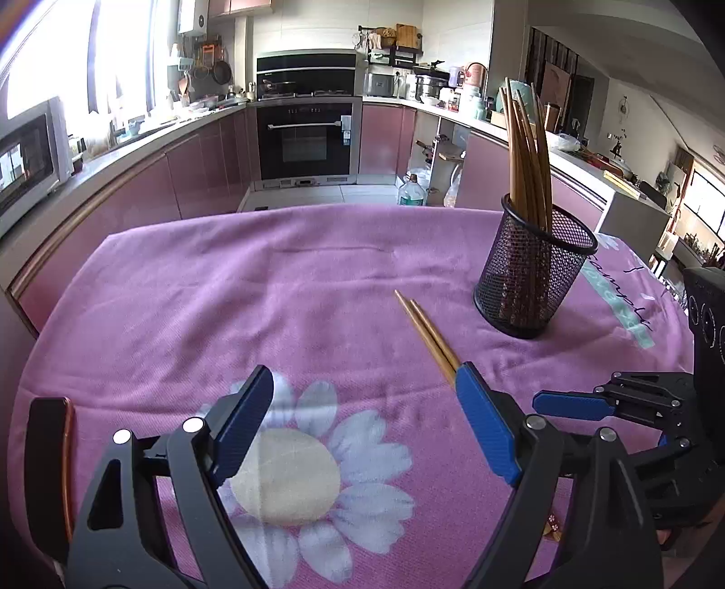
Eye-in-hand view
Between the point at (297, 411) and the point at (292, 311), the nearer to the camera turns out to be the point at (297, 411).
The point at (340, 194) is at a depth of 2.11 metres.
The depth gap between the point at (236, 282) and the farther point at (401, 64) is 1.73 metres.
The depth of the point at (304, 90) is 1.92 metres.
The z-distance from the camera to the point at (353, 156) is 2.11 metres.
